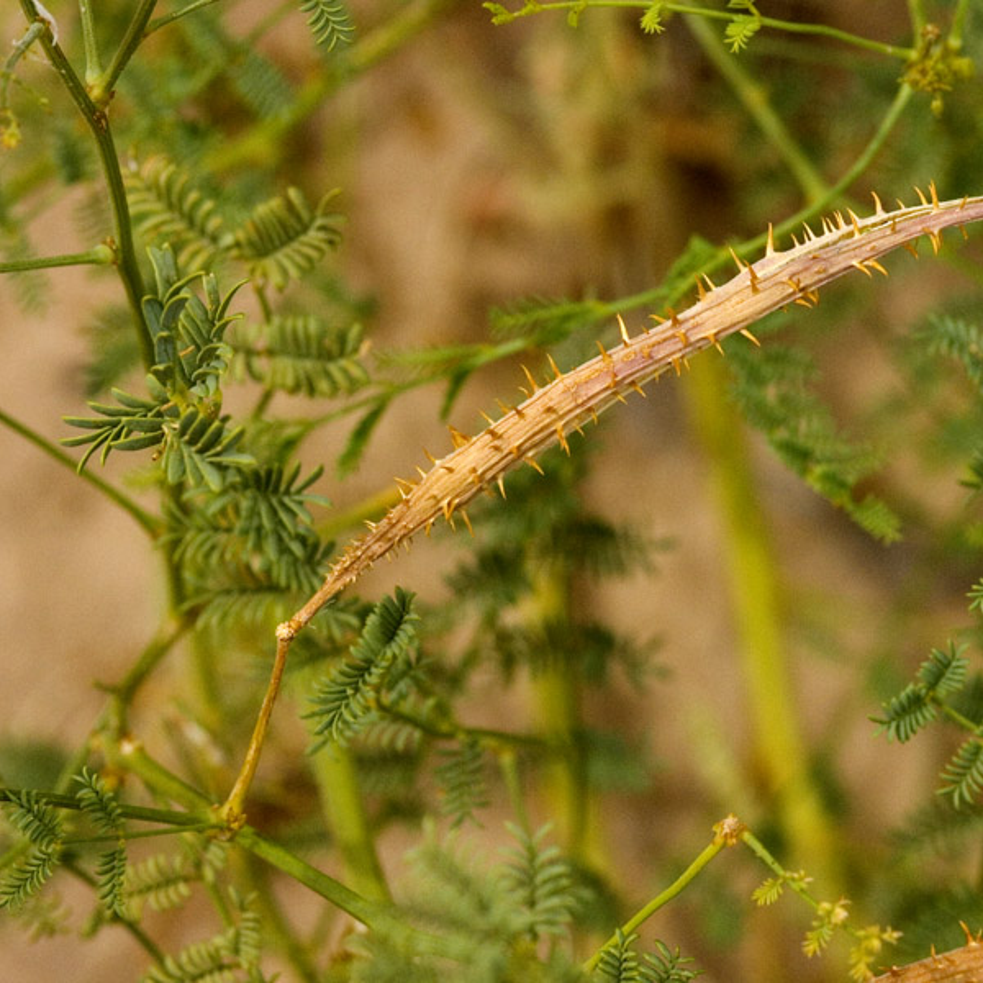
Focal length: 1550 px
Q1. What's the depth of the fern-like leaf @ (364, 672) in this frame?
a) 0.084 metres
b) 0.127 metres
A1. b) 0.127 metres

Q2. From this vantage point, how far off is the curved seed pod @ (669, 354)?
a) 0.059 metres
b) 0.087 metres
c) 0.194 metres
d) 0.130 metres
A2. d) 0.130 metres

